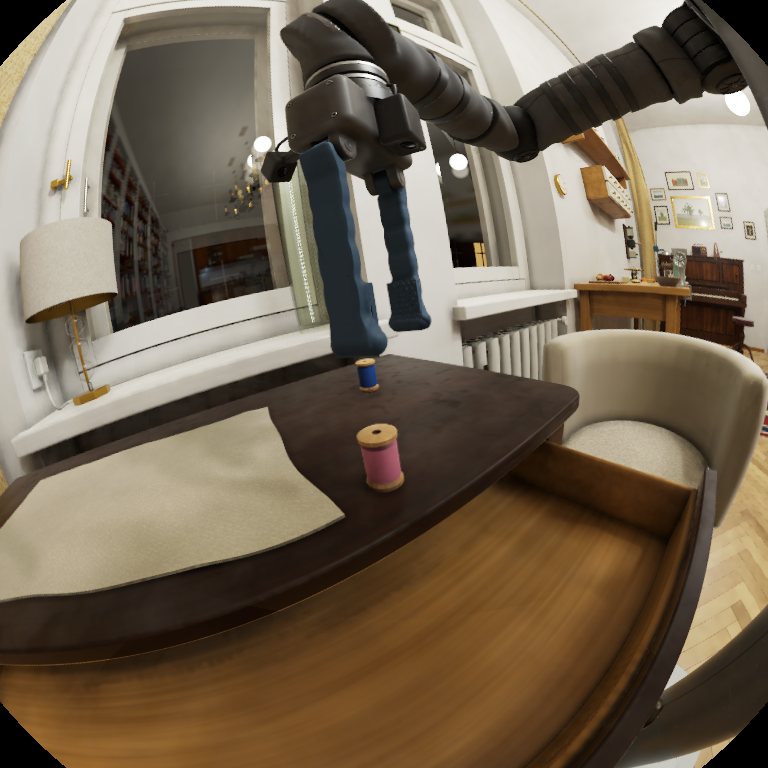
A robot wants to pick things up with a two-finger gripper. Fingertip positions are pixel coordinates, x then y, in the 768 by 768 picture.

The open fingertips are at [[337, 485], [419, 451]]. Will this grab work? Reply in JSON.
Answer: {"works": true}

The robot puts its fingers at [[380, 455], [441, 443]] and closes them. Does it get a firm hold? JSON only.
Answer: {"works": false, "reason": "finger_hits_object"}

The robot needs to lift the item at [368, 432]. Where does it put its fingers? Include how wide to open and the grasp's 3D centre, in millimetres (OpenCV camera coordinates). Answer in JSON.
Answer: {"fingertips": [[349, 474], [416, 463]], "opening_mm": 49, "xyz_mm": [0, 62, 212]}

